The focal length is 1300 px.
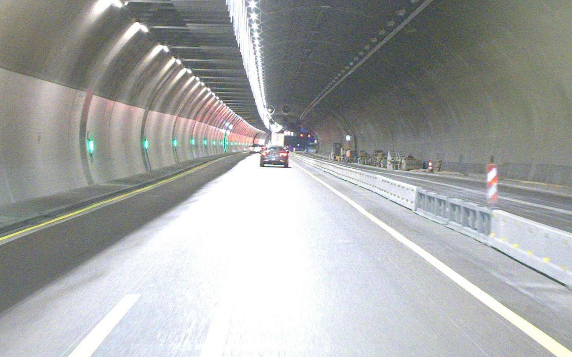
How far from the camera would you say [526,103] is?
5493 cm

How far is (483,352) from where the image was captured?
949 cm

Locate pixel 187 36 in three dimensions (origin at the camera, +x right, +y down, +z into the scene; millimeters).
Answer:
(-3628, -5186, 47627)

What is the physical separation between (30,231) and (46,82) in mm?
11986

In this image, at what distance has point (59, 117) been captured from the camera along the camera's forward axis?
117 feet

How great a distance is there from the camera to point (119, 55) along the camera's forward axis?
41.6m

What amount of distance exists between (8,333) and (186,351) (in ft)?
5.58

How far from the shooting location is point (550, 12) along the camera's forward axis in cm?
4091

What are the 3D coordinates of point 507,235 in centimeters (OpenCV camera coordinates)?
(319, 81, 1869)

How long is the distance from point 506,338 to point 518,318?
1.08 meters

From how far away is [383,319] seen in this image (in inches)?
442

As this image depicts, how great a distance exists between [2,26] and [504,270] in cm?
1371

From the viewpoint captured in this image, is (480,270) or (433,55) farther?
(433,55)

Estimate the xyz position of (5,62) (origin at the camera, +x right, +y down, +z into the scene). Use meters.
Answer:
(-5.94, -2.44, 27.41)

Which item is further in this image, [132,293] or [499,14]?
[499,14]

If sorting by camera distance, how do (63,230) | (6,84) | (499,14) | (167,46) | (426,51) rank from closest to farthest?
(63,230)
(6,84)
(499,14)
(167,46)
(426,51)

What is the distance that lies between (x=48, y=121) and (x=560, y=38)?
17.7 m

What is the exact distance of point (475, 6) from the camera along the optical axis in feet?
159

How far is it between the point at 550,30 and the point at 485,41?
11.0 m

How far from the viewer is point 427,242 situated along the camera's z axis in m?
19.4

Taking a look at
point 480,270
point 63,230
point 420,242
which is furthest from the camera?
point 63,230

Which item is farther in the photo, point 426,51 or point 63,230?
point 426,51

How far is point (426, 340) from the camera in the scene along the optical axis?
10039 mm
